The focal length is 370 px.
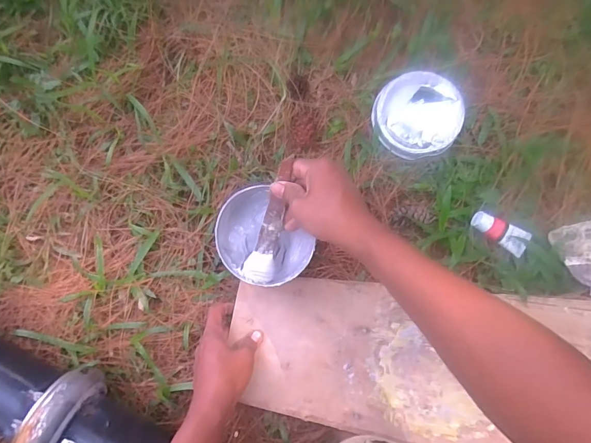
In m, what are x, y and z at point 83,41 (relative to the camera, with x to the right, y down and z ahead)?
(-0.343, -0.290, 0.581)

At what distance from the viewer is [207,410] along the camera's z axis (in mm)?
401

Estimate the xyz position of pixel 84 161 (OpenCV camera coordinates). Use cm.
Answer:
(-33.0, -9.4, 56.3)

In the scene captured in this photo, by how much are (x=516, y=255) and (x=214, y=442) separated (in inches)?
18.16

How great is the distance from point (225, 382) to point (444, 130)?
451mm

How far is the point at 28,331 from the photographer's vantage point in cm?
49.5

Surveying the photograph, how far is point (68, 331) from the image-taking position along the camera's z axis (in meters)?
0.52

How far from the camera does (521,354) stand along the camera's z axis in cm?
28.3

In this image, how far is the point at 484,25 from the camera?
59.4 centimetres

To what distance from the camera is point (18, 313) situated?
0.52 m

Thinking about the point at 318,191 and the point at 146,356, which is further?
the point at 146,356

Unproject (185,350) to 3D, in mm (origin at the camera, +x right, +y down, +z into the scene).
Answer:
(-162, 190, 541)

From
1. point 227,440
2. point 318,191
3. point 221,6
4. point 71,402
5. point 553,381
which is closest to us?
point 553,381

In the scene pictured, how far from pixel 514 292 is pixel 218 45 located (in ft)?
1.81

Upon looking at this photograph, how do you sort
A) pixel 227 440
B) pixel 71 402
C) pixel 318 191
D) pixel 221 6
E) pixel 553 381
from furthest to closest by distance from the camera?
pixel 221 6
pixel 227 440
pixel 71 402
pixel 318 191
pixel 553 381

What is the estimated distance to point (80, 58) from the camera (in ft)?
1.95

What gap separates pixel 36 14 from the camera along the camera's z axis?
1.982 ft

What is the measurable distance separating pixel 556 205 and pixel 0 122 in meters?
0.85

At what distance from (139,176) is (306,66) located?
1.016ft

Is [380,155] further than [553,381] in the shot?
Yes

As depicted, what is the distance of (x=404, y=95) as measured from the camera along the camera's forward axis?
0.56 metres

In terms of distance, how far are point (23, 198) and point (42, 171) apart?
0.05 m
